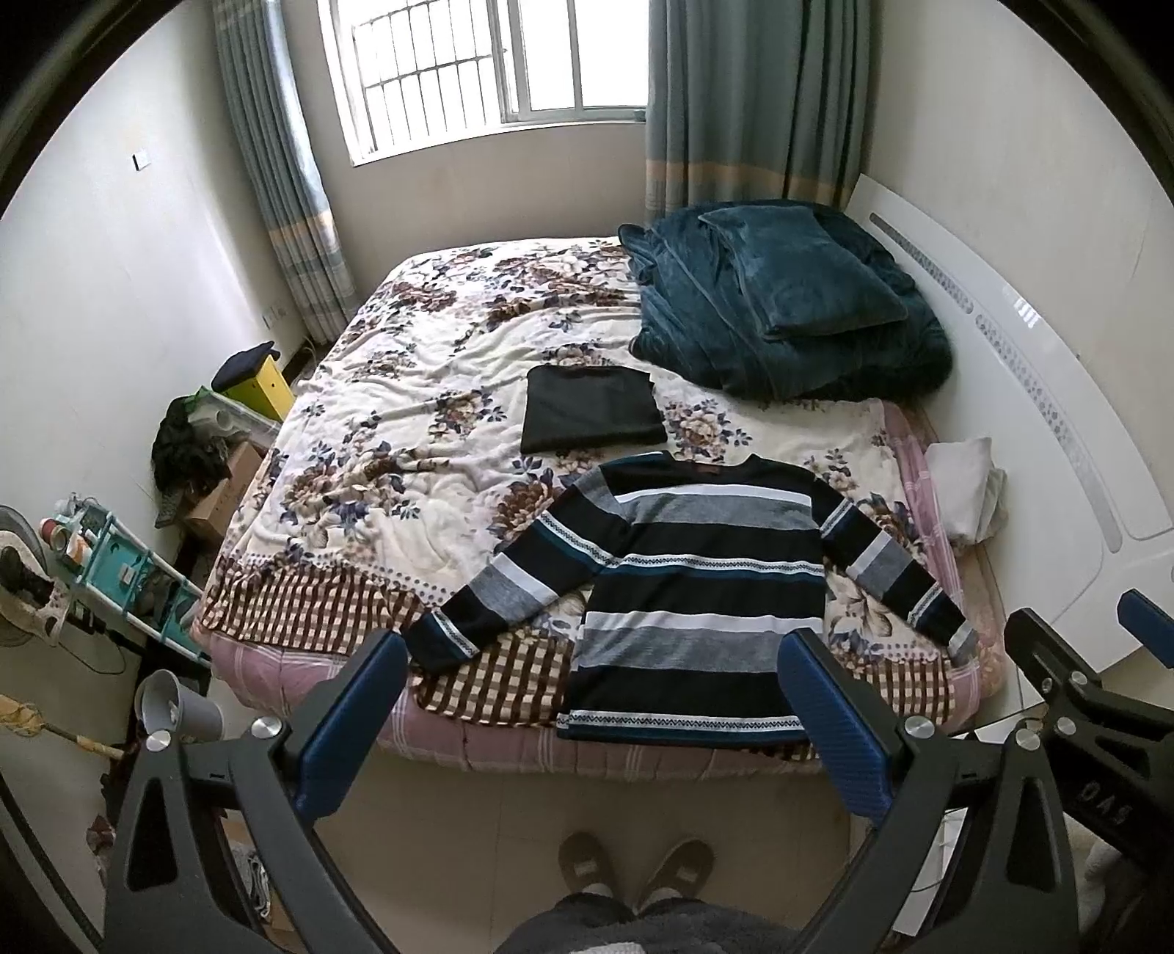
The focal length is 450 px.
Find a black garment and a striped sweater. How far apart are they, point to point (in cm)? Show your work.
Black garment: at (572, 405), depth ~ 95.1 cm
Striped sweater: at (703, 561), depth ~ 74.1 cm
Difference across the image ~ 38.1 cm
Depth difference = 95.1 - 74.1 = 21.0 cm
Straight-line distance = sqrt(difference across the image**2 + depth difference**2) = sqrt(38.1**2 + 21.0**2) = 43.5 cm
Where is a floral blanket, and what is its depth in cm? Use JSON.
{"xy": [393, 478], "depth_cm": 89.2}
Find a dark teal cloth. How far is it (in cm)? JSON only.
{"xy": [698, 329], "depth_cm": 102.6}
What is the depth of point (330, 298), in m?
1.782
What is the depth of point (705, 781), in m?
0.895
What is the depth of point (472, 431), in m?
0.969
